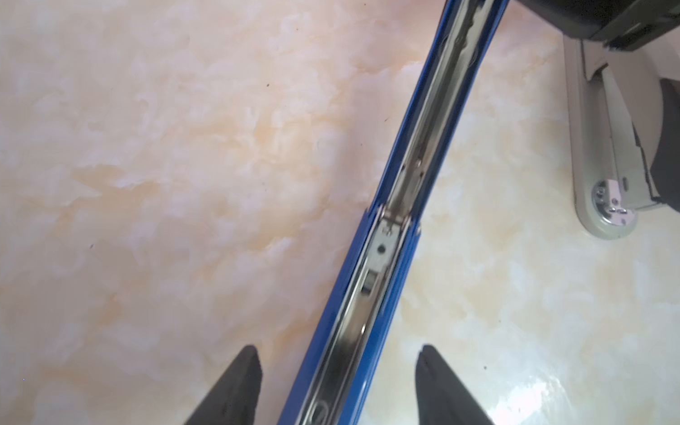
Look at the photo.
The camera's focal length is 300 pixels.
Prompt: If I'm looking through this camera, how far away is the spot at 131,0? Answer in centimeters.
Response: 19.9

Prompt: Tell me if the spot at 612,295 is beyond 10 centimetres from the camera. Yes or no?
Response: Yes

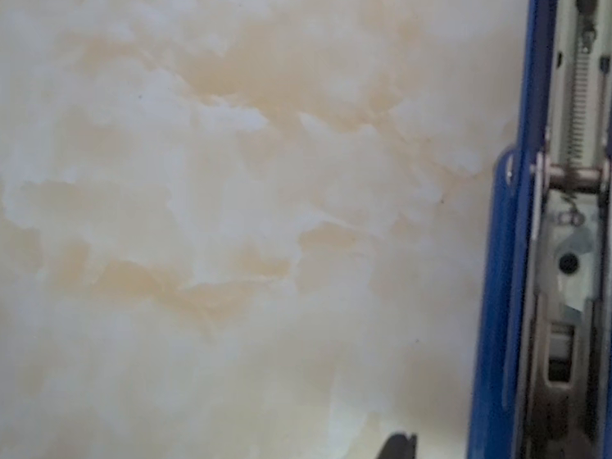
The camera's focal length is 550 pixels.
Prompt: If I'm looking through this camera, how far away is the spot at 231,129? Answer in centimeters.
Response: 14.8

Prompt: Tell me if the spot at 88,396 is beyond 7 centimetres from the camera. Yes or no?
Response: Yes

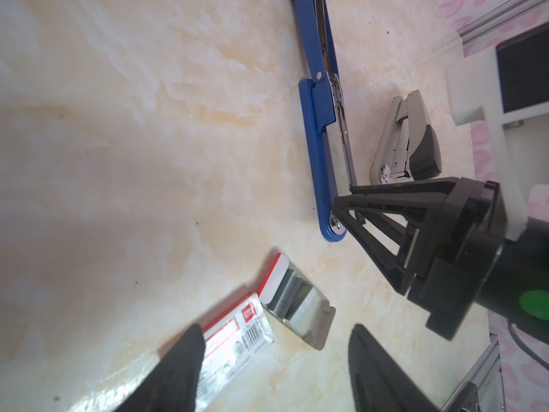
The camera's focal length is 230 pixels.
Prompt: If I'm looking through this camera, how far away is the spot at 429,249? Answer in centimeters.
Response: 13.5

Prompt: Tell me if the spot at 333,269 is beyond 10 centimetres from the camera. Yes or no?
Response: Yes

